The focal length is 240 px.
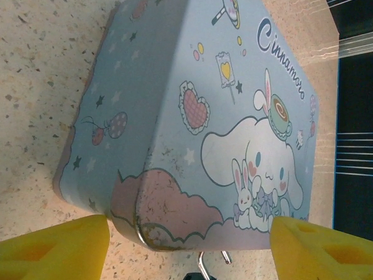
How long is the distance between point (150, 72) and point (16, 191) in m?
0.084

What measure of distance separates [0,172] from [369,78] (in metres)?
0.828

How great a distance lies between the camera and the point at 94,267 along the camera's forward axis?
8.3cm

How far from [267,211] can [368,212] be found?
634 mm

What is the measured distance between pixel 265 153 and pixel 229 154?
0.035m

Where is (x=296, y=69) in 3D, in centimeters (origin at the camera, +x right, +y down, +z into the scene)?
(7.8, -5.0, 17.0)

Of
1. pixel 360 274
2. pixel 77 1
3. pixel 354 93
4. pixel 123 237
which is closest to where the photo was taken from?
pixel 360 274

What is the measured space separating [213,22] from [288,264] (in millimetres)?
96

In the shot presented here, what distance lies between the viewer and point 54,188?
12.0 centimetres

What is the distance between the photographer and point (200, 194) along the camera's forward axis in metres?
0.093

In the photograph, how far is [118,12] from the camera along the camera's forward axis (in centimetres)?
13.6

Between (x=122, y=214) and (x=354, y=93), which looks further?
(x=354, y=93)

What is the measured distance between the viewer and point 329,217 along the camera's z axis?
56.8cm

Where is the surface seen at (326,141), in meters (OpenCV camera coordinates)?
(0.318, 0.004, 0.544)

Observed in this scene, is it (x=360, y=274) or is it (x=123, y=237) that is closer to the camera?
(x=360, y=274)

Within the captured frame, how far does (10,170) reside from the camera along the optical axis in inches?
4.25

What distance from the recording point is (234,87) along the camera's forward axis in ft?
0.367

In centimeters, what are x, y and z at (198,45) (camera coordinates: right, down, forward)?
(0.4, -3.7, 9.4)

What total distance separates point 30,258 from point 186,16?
3.73 inches

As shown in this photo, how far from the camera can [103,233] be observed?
0.293ft

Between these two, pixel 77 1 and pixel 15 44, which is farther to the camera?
pixel 77 1

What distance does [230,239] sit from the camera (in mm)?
109

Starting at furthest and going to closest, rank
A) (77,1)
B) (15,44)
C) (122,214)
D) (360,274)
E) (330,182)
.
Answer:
(330,182) > (77,1) > (15,44) > (122,214) > (360,274)
